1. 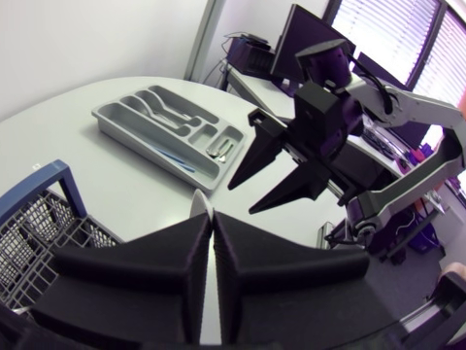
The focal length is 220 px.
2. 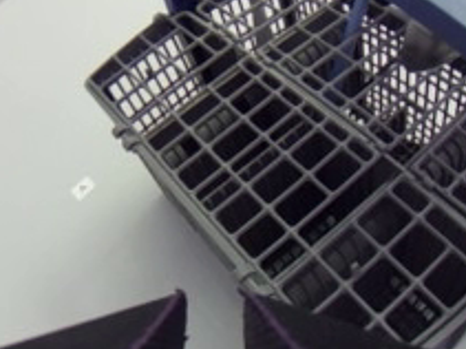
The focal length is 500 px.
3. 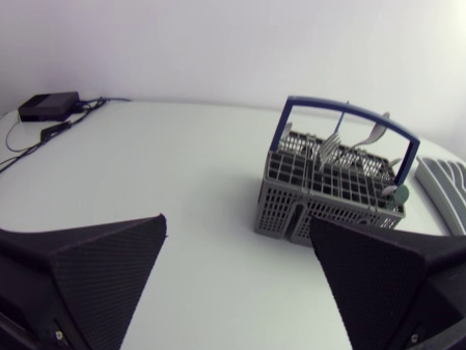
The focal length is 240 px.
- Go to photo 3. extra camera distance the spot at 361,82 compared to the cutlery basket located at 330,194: 36.1 cm
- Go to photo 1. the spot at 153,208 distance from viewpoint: 40.1 cm
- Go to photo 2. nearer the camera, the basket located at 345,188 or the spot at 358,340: the spot at 358,340
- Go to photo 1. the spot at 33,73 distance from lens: 39.4 cm
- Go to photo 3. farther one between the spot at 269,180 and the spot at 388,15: the spot at 388,15
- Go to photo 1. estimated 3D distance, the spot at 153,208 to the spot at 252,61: 117.5 cm
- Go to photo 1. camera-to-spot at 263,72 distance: 133.8 cm
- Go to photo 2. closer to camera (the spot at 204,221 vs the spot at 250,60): the spot at 204,221
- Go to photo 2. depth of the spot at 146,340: 7.5 cm
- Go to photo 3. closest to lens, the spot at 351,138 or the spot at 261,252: the spot at 261,252
